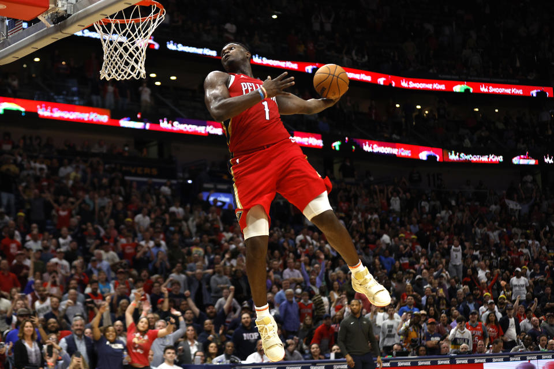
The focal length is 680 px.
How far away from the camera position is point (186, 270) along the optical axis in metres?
13.5

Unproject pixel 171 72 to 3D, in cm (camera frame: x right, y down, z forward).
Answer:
(-405, -429, 2623)

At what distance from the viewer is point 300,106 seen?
5.16m

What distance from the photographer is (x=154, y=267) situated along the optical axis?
13727mm

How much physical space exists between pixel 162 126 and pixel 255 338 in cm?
1286

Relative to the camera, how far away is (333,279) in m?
14.5

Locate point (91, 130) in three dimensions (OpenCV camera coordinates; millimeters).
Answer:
(-6377, -1854, 23453)

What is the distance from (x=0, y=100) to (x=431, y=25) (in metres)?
20.0

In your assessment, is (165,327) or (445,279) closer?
(165,327)

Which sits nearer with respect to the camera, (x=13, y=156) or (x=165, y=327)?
(x=165, y=327)

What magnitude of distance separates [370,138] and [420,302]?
13.8 m

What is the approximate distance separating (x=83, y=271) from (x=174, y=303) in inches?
73.3

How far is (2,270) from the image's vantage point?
11.4 m

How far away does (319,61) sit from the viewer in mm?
26828

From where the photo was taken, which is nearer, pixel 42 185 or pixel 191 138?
pixel 42 185

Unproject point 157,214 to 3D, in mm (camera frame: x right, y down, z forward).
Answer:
(-2791, 696, 15984)

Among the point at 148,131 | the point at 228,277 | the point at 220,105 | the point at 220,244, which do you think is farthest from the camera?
the point at 148,131

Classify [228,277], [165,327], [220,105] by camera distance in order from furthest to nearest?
[228,277] > [165,327] > [220,105]

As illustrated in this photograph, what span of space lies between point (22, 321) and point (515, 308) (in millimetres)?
10544

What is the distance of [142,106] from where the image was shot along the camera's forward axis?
2186cm

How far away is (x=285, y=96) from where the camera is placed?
5176 mm

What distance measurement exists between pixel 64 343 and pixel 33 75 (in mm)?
12571

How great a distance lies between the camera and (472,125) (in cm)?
3073
